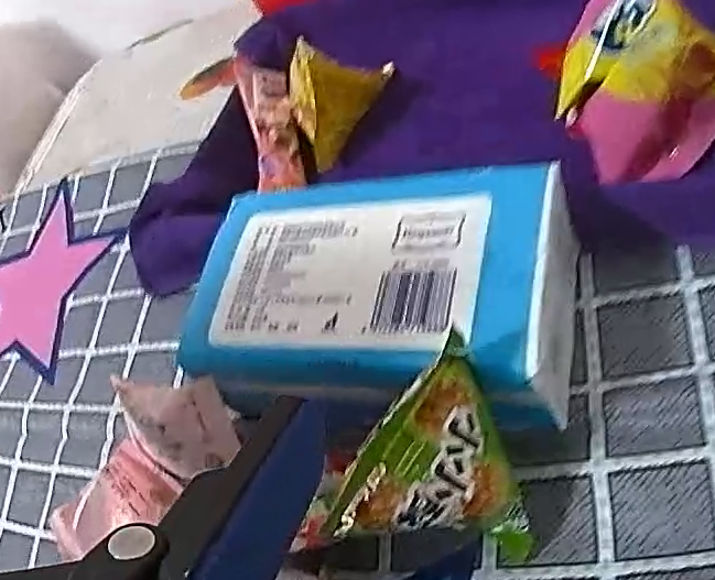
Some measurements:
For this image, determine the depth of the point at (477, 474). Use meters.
0.208 m
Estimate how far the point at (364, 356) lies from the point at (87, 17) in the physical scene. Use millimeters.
603 mm
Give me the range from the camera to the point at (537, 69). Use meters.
0.362 m
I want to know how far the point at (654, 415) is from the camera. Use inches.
9.1 in
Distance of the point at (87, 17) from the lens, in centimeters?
65.7 cm
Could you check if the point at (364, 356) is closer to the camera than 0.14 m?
No
